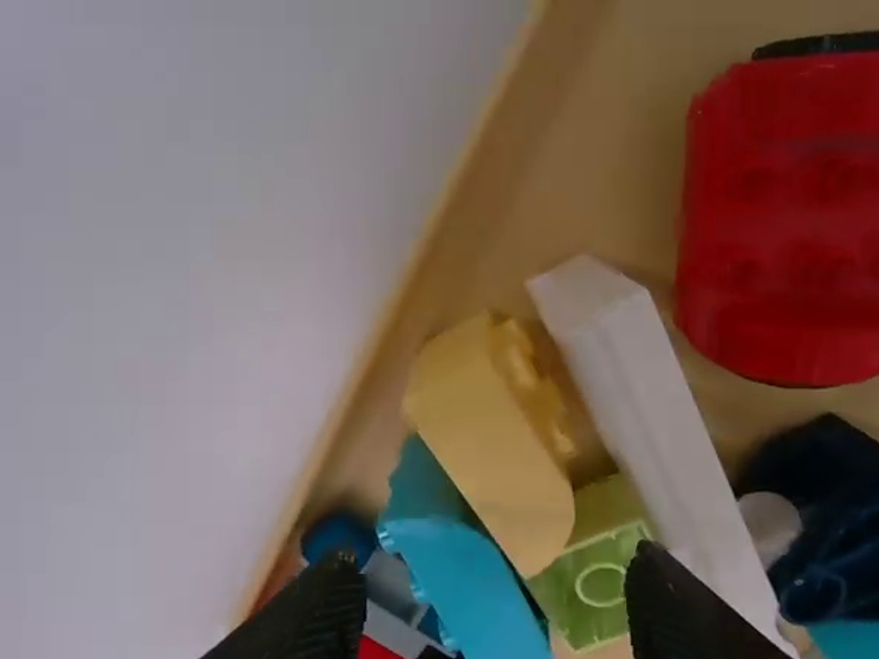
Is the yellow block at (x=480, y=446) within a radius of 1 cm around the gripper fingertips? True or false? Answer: False.
